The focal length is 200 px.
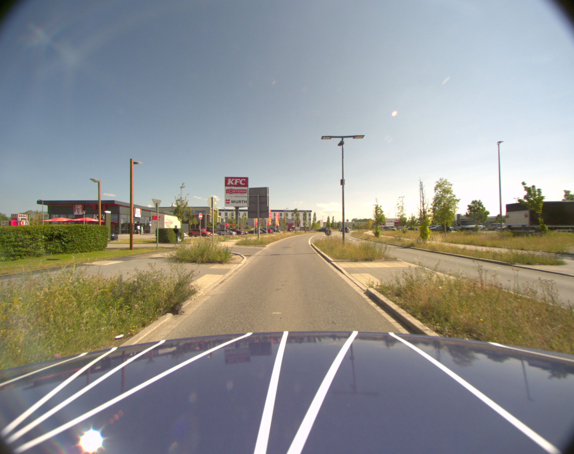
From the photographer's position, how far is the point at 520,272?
308 inches

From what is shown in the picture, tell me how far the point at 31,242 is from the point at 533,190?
117 feet

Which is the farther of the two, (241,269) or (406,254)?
(406,254)

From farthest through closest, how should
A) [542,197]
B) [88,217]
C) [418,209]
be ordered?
1. [88,217]
2. [542,197]
3. [418,209]

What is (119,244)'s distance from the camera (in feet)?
61.1

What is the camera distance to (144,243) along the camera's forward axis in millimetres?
19194

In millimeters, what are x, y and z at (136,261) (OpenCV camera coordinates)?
(-7033, 1598, 9547)

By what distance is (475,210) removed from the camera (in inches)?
1042

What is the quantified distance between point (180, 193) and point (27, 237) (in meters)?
13.2

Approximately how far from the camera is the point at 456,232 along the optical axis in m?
29.0

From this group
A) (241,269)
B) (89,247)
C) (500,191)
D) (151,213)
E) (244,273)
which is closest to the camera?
(244,273)

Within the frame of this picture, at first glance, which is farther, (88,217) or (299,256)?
(88,217)

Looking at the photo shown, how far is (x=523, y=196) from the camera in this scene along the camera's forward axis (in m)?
19.6

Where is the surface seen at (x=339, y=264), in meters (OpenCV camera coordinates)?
(2.21, 1.58, 8.68)

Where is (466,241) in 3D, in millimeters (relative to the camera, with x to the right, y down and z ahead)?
(15514, 1278, 17750)

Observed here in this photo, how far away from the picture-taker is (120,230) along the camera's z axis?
4035cm

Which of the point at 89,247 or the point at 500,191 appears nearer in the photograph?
the point at 89,247

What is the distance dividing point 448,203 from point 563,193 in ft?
76.1

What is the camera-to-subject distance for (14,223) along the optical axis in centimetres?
3384

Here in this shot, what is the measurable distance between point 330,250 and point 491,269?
6720 mm

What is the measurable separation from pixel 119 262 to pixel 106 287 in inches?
224

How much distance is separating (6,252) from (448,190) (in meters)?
33.8

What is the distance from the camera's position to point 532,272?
763 centimetres
